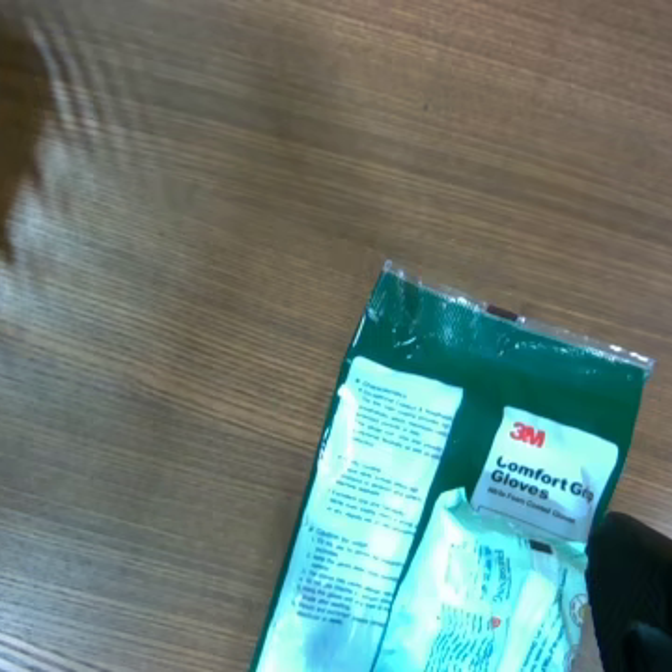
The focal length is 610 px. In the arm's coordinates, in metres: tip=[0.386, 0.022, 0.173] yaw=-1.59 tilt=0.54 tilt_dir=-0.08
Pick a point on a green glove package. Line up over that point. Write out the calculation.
Green glove package: at (473, 447)
Where the gripper would land: (256, 444)
Offset right in the image ≈ 0.096 m
Offset up in the image ≈ 0.000 m
Image right, in the arm's axes = (cos(yaw), sin(yaw)) = (cos(-1.59), sin(-1.59)) = (-0.019, -1.000)
Image up, in the arm's axes = (-sin(yaw), cos(yaw)) = (1.000, -0.019)
Move = offset right × image right + offset up × image up = 0.096 × (-0.019, -1.000) + 0.000 × (1.000, -0.019) = (-0.002, -0.096) m
New position = tip + move = (0.386, 0.022) + (-0.002, -0.096) = (0.384, -0.074) m
Length of the move = √((-0.002)² + (-0.096)²) = 0.096 m
Lined up before moving (within 0.02 m)? 0.096 ≥ 0.02, so no
